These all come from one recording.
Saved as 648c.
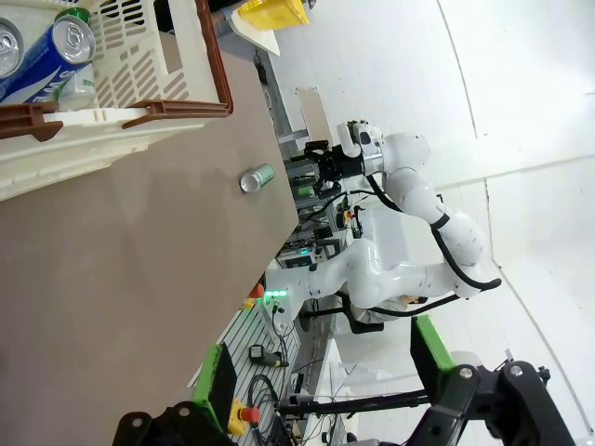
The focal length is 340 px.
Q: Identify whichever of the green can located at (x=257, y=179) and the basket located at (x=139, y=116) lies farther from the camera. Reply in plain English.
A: Out of the green can located at (x=257, y=179) and the basket located at (x=139, y=116), the one further from the camera is the green can.
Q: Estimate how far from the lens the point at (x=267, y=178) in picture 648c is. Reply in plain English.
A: The point at (x=267, y=178) in picture 648c is at a depth of 849 mm.
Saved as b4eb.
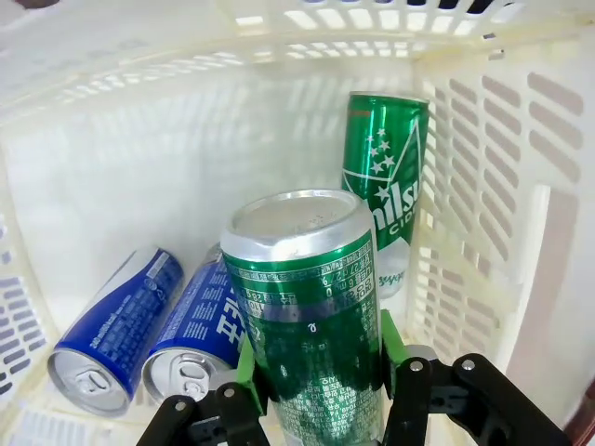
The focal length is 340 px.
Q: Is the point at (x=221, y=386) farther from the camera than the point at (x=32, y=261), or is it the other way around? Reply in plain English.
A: Looking at the point at (x=221, y=386) and the point at (x=32, y=261), the one further back is the point at (x=32, y=261).
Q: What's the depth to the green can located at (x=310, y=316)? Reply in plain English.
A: From where the picture was taken, the green can located at (x=310, y=316) is about 98 mm away.
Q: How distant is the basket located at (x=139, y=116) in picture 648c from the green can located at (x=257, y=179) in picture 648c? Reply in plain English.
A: The distance from the green can located at (x=257, y=179) in picture 648c to the basket located at (x=139, y=116) in picture 648c is 595 mm.
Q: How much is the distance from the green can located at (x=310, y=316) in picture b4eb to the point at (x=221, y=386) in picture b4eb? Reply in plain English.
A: The estimated distance from the point at (x=221, y=386) in picture b4eb to the green can located at (x=310, y=316) in picture b4eb is 41 mm.
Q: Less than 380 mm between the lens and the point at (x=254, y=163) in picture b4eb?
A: Yes.
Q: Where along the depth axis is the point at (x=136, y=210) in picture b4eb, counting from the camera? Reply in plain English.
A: The distance from the camera to the point at (x=136, y=210) in picture b4eb is 245 mm.
